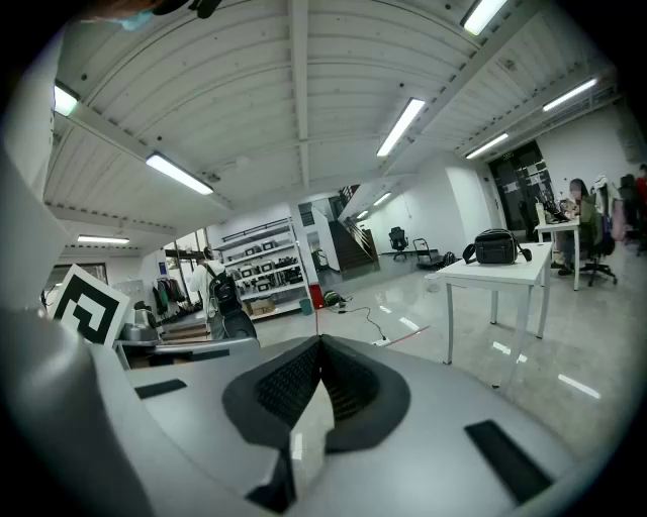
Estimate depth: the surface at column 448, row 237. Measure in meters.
3.211m

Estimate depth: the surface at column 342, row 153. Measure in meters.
2.532m

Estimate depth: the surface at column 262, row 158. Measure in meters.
2.082m

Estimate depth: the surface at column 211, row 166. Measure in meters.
1.779m

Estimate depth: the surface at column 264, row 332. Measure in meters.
2.355m

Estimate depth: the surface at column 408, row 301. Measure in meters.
2.149m

